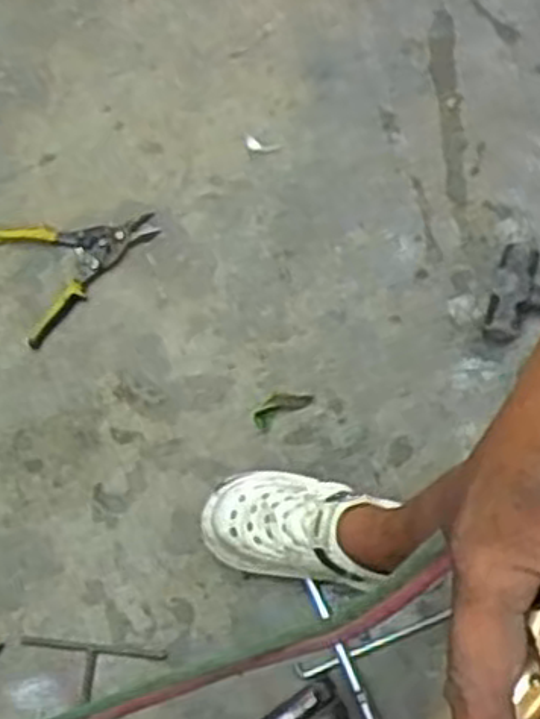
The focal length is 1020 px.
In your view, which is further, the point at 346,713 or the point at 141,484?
the point at 141,484

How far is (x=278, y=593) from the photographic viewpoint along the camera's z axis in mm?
1257

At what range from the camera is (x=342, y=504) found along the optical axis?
1191 millimetres

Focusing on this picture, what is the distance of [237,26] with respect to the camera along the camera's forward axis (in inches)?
58.65

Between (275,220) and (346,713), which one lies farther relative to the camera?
(275,220)

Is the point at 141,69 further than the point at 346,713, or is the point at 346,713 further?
the point at 141,69

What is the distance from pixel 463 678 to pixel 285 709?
3.035ft

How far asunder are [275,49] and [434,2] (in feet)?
0.799

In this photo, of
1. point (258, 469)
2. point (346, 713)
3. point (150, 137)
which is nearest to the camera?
point (346, 713)

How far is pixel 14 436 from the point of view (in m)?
1.336

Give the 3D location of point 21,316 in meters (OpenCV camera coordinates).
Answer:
(-0.328, -0.056, 1.379)

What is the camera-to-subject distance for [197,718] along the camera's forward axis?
3.967ft

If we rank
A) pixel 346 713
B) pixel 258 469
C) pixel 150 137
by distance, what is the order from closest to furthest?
1. pixel 346 713
2. pixel 258 469
3. pixel 150 137

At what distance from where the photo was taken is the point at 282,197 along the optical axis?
1416mm

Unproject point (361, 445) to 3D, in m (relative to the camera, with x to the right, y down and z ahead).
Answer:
(0.118, 0.110, 1.306)

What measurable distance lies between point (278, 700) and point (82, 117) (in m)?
0.831

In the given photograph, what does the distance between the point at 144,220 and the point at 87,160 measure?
0.129 m

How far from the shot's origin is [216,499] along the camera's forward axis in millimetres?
1230

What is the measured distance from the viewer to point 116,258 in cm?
138.3

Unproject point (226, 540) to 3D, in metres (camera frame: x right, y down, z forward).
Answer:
(-0.052, 0.217, 1.214)

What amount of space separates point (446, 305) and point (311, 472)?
11.54 inches

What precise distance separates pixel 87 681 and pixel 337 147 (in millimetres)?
783

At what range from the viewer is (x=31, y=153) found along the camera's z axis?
144.1 centimetres
